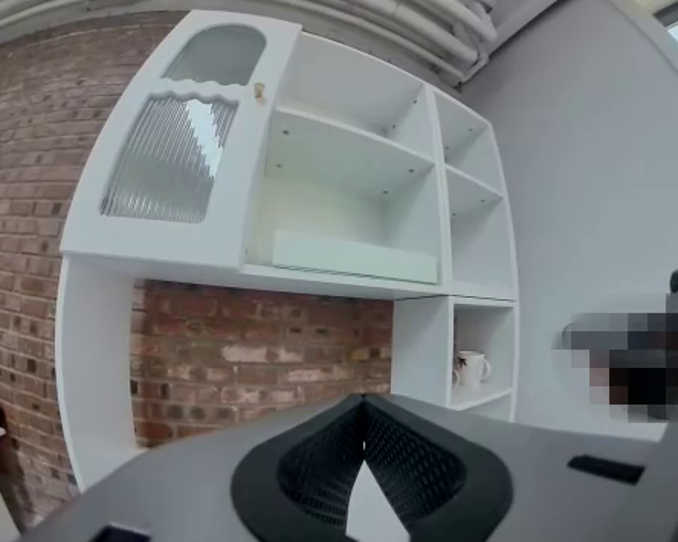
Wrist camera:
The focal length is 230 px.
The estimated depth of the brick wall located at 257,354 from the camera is 0.600 m.
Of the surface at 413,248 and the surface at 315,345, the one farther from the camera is the surface at 315,345.
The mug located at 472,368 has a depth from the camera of 0.547 m.
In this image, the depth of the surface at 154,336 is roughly 0.518 m.
